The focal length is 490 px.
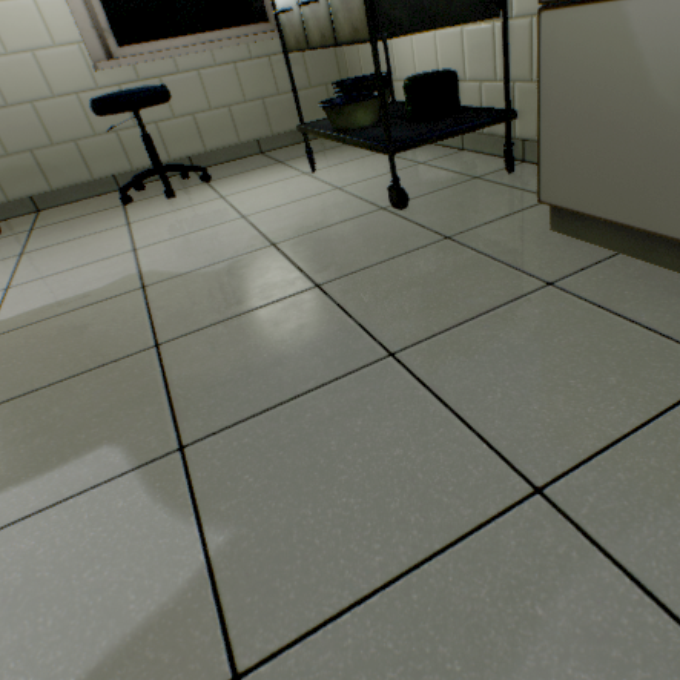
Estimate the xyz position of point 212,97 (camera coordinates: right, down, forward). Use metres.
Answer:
(-0.86, -1.67, 3.49)

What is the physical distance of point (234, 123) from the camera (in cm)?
361

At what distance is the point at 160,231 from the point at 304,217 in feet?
2.46

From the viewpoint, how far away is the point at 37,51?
3.08 meters

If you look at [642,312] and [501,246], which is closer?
[642,312]

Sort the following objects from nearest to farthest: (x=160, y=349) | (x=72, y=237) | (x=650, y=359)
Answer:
(x=650, y=359) → (x=160, y=349) → (x=72, y=237)

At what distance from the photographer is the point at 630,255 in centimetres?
132

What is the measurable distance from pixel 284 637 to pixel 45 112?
354cm

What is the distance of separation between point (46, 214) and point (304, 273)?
241cm

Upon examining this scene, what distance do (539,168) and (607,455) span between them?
3.33 feet

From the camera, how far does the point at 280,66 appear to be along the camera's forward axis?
356cm

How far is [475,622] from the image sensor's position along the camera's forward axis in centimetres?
63

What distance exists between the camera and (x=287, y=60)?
2590 mm

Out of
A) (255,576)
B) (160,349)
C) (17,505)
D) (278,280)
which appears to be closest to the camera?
(255,576)

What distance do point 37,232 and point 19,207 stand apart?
608mm

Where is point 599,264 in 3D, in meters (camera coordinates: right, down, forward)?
(0.74, -0.21, 1.32)

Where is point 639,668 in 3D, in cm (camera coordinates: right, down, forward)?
(35, 38, 54)

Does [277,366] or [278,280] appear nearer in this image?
[277,366]

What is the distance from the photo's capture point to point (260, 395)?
3.80 ft

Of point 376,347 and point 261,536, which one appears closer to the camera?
point 261,536

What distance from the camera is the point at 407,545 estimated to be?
743 millimetres

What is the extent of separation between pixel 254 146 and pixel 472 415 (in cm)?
330

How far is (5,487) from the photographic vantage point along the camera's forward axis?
1087mm
